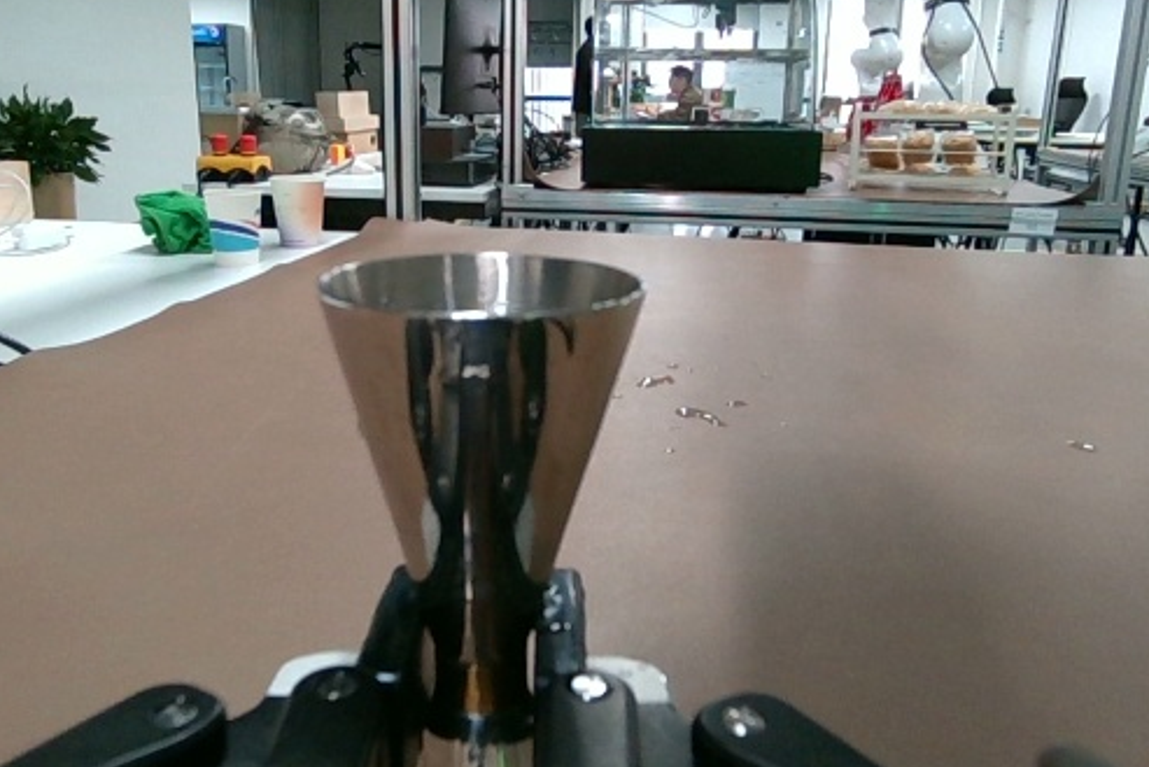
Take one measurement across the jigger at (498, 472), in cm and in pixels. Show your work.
Physical size ≈ 7.7 cm
Edges: (478, 256), (526, 766)
Apparent size = √((526 - 478)² + (766 - 256)²) = 512 px
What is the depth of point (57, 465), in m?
0.459
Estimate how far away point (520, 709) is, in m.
0.133
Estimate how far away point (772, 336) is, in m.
0.730
